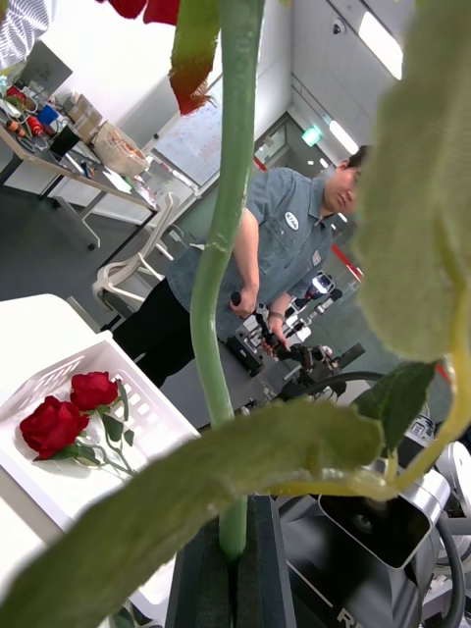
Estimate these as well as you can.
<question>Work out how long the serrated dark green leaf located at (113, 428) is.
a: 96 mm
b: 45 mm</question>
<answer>b: 45 mm</answer>
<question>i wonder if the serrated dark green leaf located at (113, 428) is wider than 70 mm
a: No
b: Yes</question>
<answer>a: No</answer>
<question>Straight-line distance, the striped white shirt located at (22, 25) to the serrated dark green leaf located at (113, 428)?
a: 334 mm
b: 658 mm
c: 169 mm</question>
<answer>b: 658 mm</answer>
